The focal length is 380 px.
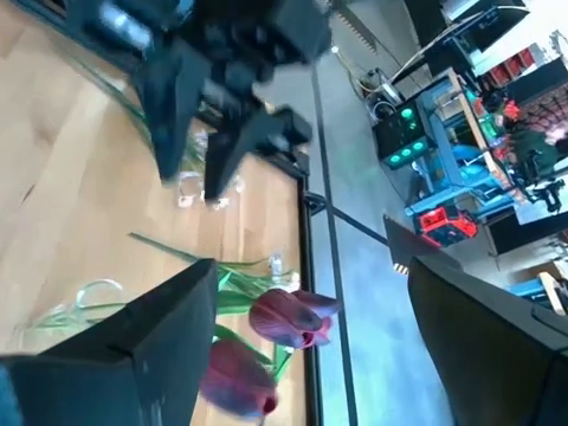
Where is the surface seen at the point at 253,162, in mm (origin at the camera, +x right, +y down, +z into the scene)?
(-64, -106, 805)

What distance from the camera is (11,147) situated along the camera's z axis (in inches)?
18.15

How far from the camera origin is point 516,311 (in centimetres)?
7.2

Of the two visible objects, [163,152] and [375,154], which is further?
[375,154]

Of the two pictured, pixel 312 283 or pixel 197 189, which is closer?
pixel 197 189

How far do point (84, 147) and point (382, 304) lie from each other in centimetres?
237.3

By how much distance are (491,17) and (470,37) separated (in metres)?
0.23

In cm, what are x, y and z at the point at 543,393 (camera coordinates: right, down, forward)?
(4.1, 2.8, 6.1)

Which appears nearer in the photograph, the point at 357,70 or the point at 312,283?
the point at 312,283

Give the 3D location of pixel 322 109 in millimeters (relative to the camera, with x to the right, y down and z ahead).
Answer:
(319, -865, 3202)

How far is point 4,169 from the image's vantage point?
1.459 feet

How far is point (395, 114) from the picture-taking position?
147.87 inches

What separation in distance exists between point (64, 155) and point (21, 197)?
86 millimetres

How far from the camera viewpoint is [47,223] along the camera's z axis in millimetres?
457

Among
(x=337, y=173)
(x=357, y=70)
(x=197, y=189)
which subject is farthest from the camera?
(x=357, y=70)

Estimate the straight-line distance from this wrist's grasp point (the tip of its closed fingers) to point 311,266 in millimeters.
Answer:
671

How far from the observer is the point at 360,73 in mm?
4163

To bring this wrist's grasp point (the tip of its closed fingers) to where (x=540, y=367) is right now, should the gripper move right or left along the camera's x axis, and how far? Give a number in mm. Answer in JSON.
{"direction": "right", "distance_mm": 33}

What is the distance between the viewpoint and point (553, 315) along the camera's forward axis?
2.79 inches

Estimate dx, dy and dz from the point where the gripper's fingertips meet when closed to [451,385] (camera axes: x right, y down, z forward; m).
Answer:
(0.029, 0.020, -0.025)

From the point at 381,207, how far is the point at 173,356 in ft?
10.63

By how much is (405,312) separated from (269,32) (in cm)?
278.9

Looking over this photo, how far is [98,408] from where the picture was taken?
0.05m

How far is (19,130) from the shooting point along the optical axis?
0.48 metres

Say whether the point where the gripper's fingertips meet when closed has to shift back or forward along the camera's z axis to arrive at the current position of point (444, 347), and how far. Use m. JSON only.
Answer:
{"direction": "back", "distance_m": 0.020}

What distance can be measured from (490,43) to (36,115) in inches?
164.00

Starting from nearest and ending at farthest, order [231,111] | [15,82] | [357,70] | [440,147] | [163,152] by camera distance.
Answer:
[163,152] < [231,111] < [15,82] < [440,147] < [357,70]
